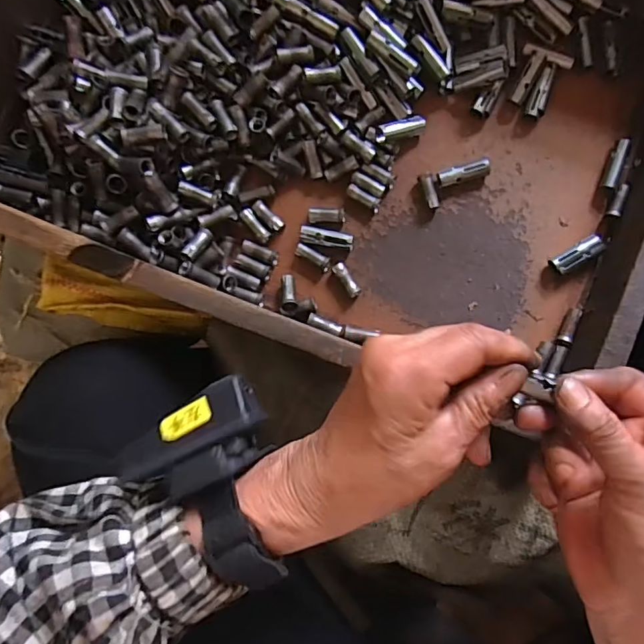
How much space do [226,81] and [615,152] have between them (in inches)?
10.74

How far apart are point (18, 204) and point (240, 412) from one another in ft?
0.79

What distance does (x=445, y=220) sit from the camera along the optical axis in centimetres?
35.9

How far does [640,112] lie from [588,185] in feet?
0.23

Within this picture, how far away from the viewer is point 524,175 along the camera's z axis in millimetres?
355

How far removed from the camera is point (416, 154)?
1.198 ft

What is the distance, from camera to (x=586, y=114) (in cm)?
35.0

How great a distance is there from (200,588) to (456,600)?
0.57m

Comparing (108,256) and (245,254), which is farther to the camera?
(245,254)

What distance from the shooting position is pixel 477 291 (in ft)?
1.16

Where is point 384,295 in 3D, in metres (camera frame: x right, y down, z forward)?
(0.046, -0.018, 0.360)

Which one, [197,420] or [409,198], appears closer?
[197,420]

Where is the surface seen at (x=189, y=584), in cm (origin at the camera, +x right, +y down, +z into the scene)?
(-5.9, 12.1, 23.9)

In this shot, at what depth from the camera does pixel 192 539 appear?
0.24m

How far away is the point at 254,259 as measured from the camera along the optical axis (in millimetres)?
363

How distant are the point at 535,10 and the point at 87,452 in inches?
16.23

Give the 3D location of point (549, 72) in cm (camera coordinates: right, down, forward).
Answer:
(16.3, -17.7, 34.8)

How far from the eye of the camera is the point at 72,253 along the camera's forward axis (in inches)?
11.60

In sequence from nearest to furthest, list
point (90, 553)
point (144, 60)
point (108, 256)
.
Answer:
1. point (90, 553)
2. point (108, 256)
3. point (144, 60)

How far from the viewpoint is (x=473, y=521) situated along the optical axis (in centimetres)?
34.1

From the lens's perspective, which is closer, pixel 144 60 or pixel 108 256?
pixel 108 256

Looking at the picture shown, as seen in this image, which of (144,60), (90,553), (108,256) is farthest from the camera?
(144,60)

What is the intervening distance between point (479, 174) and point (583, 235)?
8.6cm
